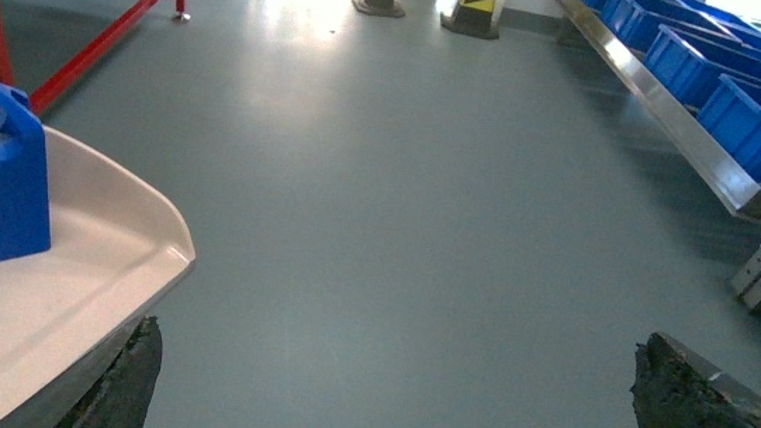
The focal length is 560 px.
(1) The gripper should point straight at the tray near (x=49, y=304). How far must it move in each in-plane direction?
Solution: 16 cm left and 13 cm down.
